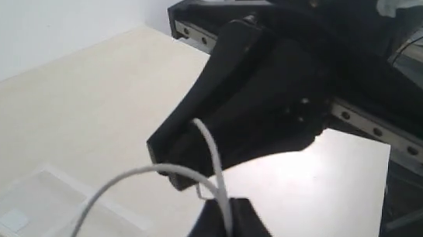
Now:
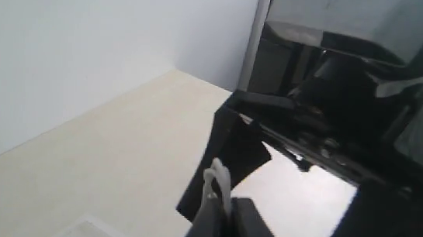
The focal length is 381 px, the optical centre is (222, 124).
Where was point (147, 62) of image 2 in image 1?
[114, 14]
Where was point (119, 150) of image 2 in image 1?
[81, 103]
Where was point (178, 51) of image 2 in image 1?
[148, 6]
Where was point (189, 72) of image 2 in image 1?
[160, 31]
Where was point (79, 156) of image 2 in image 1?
[38, 107]
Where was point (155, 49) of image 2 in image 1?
[123, 1]
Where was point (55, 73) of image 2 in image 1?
[11, 16]
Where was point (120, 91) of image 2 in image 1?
[84, 44]
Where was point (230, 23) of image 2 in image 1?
out of view
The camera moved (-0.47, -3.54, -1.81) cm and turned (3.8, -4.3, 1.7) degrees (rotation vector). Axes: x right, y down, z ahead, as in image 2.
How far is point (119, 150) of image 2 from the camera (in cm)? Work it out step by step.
Same point in image 1: (81, 103)
Lens distortion: small
Without the rotation = (81, 103) rotated by (-3.8, 4.3, -1.7) degrees = (113, 132)
Disparity in y = 132 - 150 = -18 px
Pixels from centre = 132 - 124 = 8 px
Depth = (focal length * move down - pixels from centre * move ahead) / disparity = (381 * (-3.54) - 8 * (-1.81)) / (-18) = (-1348.74 - (-14.48)) / (-18) = -1334.26 / (-18) = 74.1 cm
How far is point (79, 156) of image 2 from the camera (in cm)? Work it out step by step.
Same point in image 1: (38, 107)
Lens distortion: small
Without the rotation = (38, 107) rotated by (-3.8, 4.3, -1.7) degrees = (72, 137)
Disparity in y = 137 - 156 = -19 px
Pixels from centre = 137 - 124 = 13 px
Depth = (focal length * move down - pixels from centre * move ahead) / disparity = (381 * (-3.54) - 13 * (-1.81)) / (-19) = (-1348.74 - (-23.53)) / (-19) = -1325.21 / (-19) = 69.7 cm
